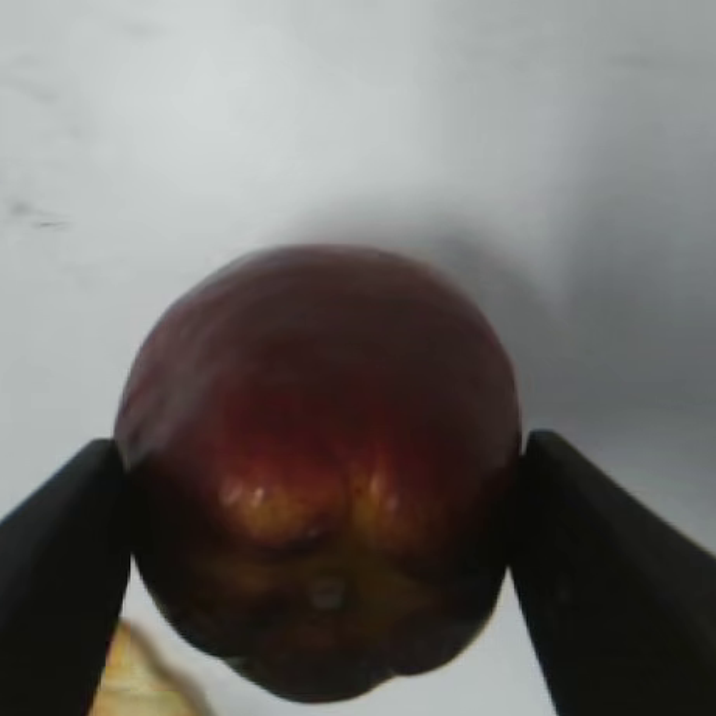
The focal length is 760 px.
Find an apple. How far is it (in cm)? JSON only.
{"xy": [320, 434], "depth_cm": 9.8}
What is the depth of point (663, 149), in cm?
17.4
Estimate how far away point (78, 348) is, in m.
0.203
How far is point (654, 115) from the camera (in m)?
0.172
